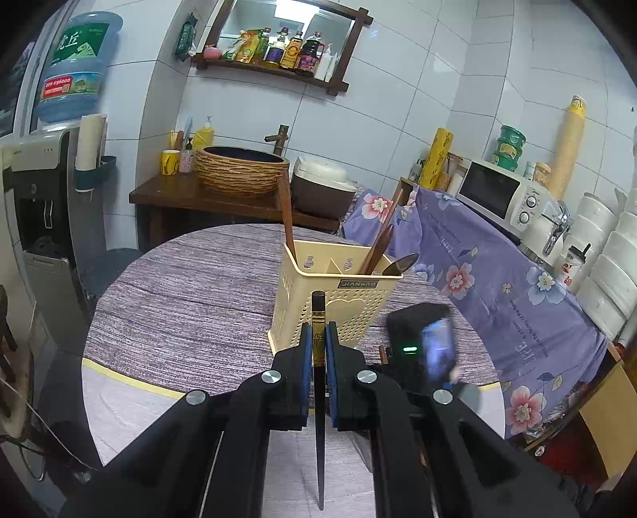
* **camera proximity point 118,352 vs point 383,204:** point 118,352
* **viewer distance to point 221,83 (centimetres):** 84.7
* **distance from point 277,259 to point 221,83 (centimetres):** 98.5
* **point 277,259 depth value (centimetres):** 53.8
